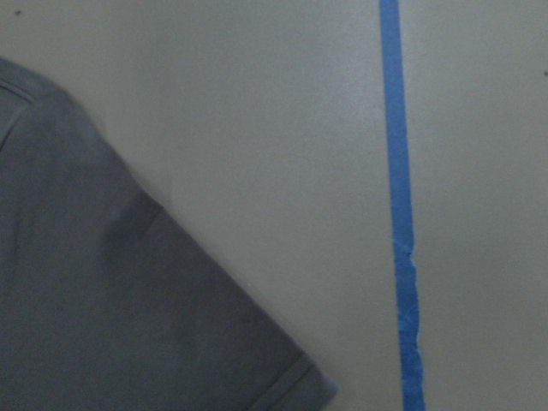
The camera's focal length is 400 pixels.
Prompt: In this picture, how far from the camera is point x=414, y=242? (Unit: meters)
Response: 0.191m.

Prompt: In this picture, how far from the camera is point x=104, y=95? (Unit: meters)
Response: 0.219m.

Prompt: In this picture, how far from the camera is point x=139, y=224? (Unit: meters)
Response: 0.204m.

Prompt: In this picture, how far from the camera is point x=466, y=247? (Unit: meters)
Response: 0.188m.

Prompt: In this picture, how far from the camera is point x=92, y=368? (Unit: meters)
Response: 0.193m.

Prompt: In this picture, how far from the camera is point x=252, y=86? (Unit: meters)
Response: 0.213m.

